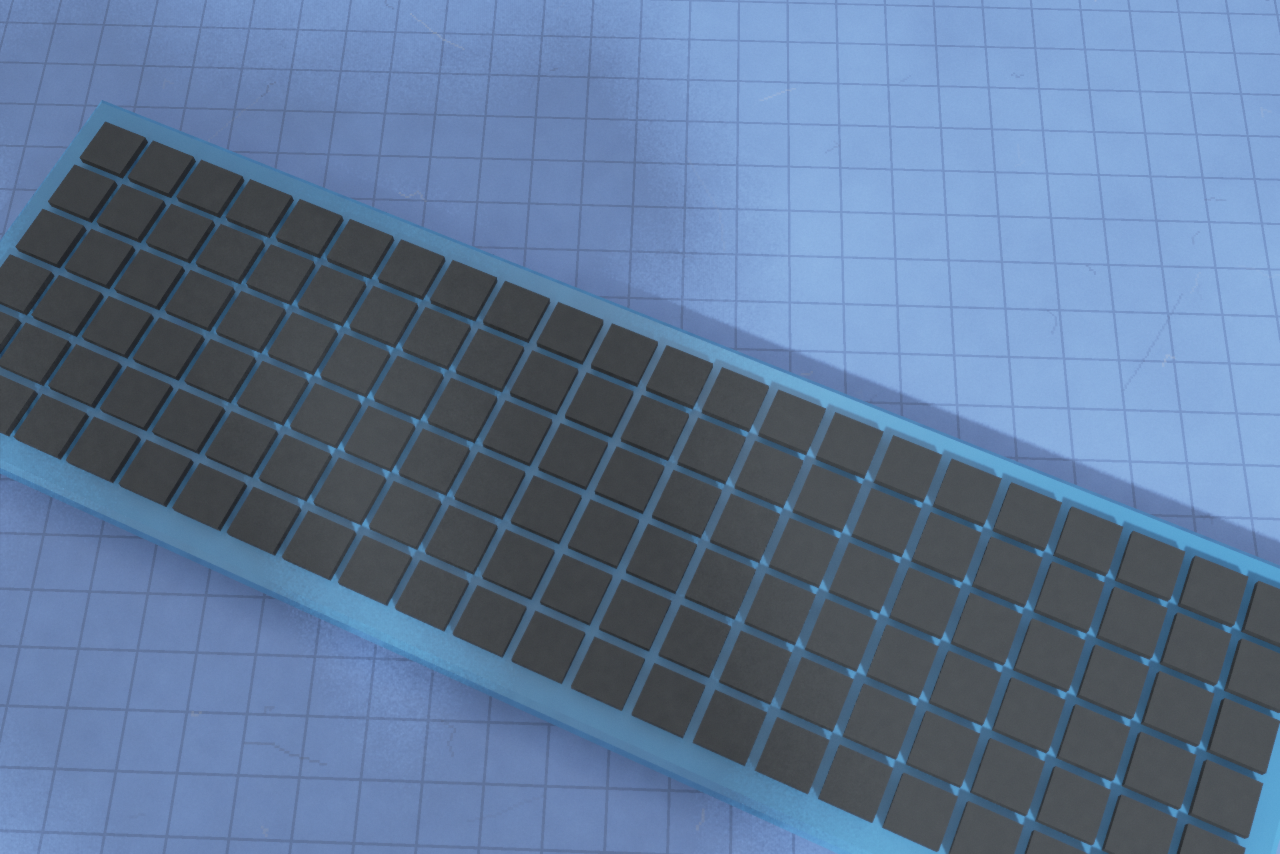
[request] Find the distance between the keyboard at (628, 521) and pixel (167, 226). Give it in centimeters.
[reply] about 18.4cm
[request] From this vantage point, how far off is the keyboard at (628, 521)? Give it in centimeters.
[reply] about 42.8cm
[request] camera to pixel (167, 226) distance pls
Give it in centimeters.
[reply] about 47.0cm
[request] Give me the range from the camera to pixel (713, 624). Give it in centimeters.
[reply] about 41.5cm
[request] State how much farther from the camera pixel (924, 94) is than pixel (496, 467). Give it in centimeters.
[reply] about 7.5cm
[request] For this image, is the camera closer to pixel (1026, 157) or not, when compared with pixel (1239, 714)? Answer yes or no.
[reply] no
